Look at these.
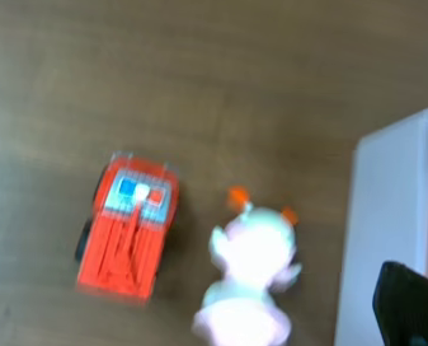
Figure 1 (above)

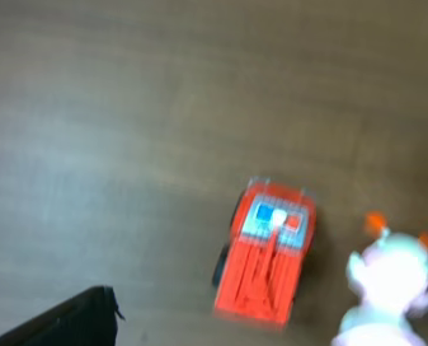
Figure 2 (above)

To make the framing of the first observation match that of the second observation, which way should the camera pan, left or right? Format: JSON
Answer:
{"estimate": "left"}
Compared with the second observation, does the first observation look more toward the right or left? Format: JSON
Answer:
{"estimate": "right"}
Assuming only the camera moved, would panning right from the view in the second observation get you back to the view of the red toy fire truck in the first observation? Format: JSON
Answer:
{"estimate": "yes"}
